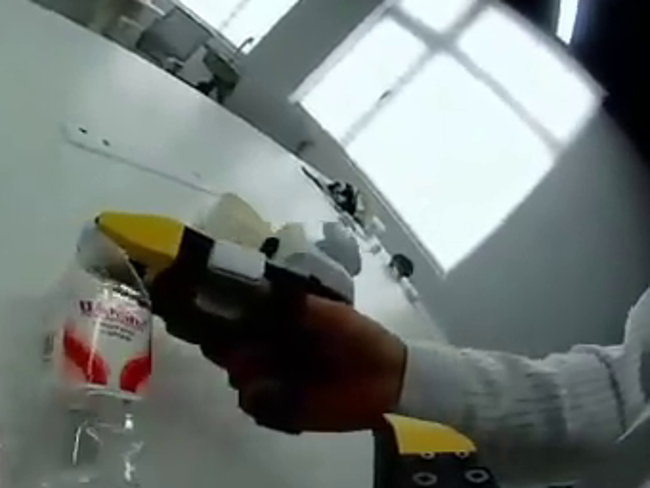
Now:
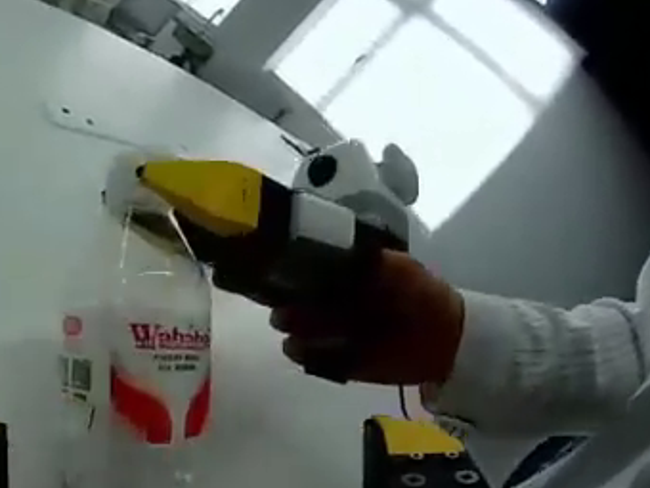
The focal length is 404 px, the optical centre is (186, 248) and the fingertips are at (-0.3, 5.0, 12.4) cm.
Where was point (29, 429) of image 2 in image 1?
[15, 424]
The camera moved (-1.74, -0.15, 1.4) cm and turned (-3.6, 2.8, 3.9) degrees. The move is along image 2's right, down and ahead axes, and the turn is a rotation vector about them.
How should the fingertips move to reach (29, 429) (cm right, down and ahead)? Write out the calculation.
Match in image 1: (15, 424)
Lens distortion: too large to triangulate
Depth by eye ≈ 17.2 cm
Right of the camera ≈ -7.6 cm
Down from the camera ≈ 8.8 cm
From the fingertips = (right, down, depth) - fingertips = (-7.6, 8.8, 17.2) - (-0.3, 5.0, 12.4) = (-7.3, 3.8, 4.8) cm
If I closed now, would that point be between the fingertips? no
